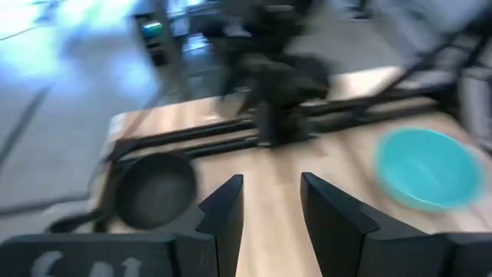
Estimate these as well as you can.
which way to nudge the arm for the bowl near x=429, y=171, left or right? Confirmed: right.
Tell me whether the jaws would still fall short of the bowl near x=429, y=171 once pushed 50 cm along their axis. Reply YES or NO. NO
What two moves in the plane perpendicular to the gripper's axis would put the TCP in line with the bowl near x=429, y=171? You'd move 30.6 cm right and 14.3 cm down.
